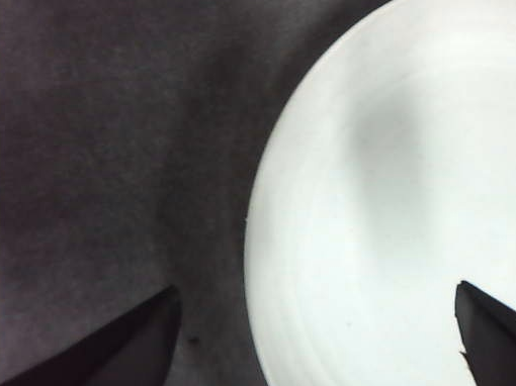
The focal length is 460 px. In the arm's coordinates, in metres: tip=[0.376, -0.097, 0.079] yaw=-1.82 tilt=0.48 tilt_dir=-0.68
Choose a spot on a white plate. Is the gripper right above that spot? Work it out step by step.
White plate: at (445, 207)
Where the gripper would land: (298, 277)
Error right in the image ~ 0.063 m
Error up in the image ~ 0.026 m
Image right, in the arm's axes = (cos(yaw), sin(yaw)) = (cos(-1.82), sin(-1.82)) = (-0.247, -0.969)
Image up, in the arm's axes = (-sin(yaw), cos(yaw)) = (0.969, -0.247)
Move = error right * image right + error up * image up = 0.063 * (-0.247, -0.969) + 0.026 * (0.969, -0.247) = (0.010, -0.067) m
Target = tip + move = (0.376, -0.097) + (0.010, -0.067) = (0.386, -0.164) m
Length of the move = sqrt(0.010**2 + (-0.067)**2) = 0.068 m
Lined up (within 0.02 m)? 0.068 >= 0.02, so no
